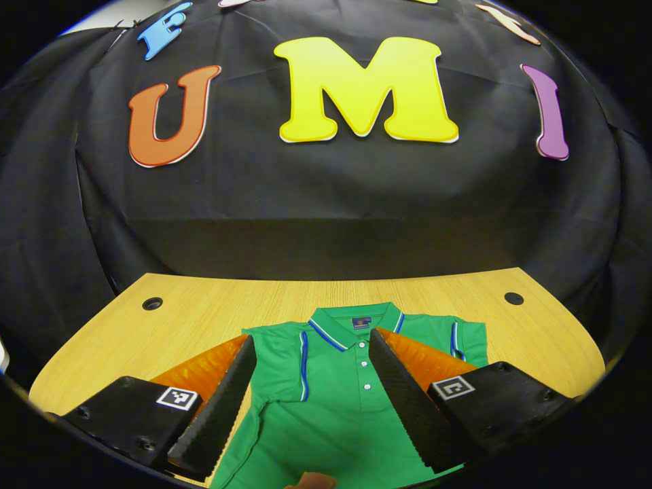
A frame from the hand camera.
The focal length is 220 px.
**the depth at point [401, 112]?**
Roughly 32.4 cm

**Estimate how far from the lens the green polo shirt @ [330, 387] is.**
Roughly 24.1 cm

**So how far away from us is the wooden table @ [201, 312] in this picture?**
Roughly 37.9 cm

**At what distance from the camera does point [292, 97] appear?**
Roughly 32.1 cm

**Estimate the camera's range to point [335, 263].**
Roughly 48.0 cm

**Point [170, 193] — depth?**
Roughly 39.0 cm

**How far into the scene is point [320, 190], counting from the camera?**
Roughly 39.9 cm

